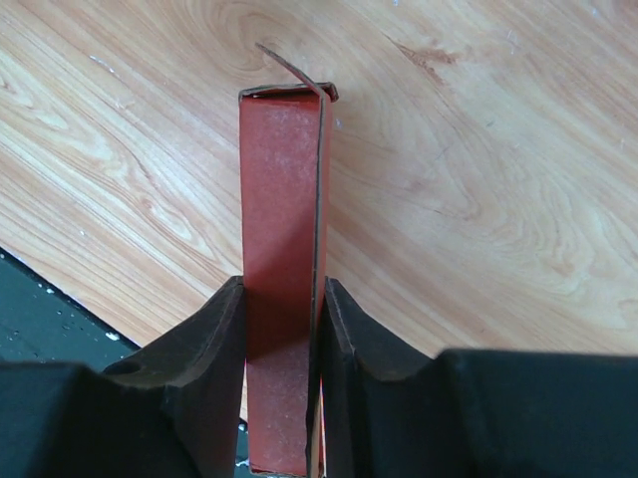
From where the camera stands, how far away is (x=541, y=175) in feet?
0.619

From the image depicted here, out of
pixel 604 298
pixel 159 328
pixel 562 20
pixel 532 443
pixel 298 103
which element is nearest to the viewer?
pixel 532 443

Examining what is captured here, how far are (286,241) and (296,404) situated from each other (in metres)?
0.054

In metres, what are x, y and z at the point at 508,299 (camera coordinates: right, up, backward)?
(0.088, -0.028, -0.207)

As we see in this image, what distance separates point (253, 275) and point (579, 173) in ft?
0.484

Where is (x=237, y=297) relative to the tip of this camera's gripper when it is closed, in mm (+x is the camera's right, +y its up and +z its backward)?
(-4, 1, 30)

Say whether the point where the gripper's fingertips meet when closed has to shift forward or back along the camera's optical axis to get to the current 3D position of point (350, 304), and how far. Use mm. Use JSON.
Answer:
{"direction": "back", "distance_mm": 33}

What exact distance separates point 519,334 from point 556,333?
0.016 m

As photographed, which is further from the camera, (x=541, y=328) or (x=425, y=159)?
(x=541, y=328)

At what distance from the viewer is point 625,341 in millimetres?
209

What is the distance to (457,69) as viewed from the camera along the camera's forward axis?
17.8 centimetres

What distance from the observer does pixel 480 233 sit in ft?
0.650

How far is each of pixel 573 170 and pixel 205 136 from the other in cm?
15.9

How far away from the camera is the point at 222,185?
19.9 cm

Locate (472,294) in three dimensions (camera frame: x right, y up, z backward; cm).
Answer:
(7.1, -2.6, -20.7)

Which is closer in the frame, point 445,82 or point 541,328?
point 445,82

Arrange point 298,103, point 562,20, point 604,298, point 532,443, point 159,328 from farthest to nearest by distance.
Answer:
1. point 159,328
2. point 604,298
3. point 562,20
4. point 298,103
5. point 532,443

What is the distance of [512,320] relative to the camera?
210 millimetres

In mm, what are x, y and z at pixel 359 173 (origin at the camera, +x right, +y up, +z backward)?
(18, 29, -194)

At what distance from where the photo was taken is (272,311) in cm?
12.7

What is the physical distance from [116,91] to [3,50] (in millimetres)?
58

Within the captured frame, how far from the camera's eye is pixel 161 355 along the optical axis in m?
0.078

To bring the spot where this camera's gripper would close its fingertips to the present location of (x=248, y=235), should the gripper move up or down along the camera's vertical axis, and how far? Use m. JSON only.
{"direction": "up", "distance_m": 0.018}

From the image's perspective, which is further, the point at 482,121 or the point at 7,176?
the point at 7,176

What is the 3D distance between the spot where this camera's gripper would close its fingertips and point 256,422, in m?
0.044

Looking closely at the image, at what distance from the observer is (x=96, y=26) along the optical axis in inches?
7.11
